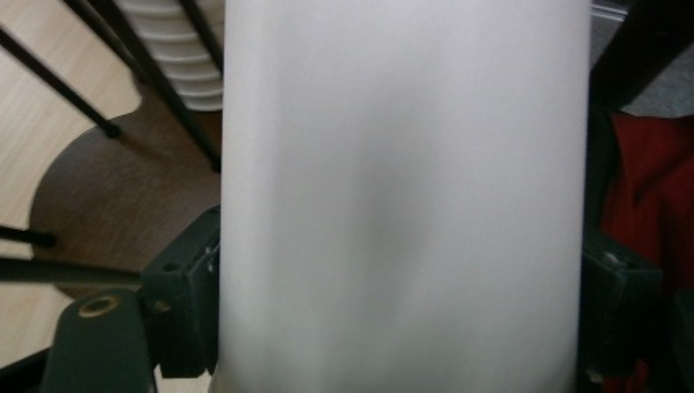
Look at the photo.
extra depth of the point at 71,215 over the point at 434,105 = 0.13 metres
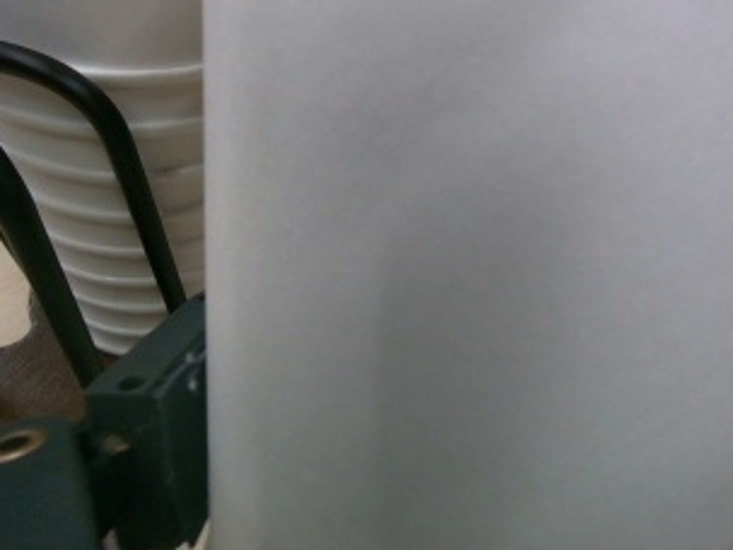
extra depth of the point at 128,97 over the point at 608,399 = 0.07 metres
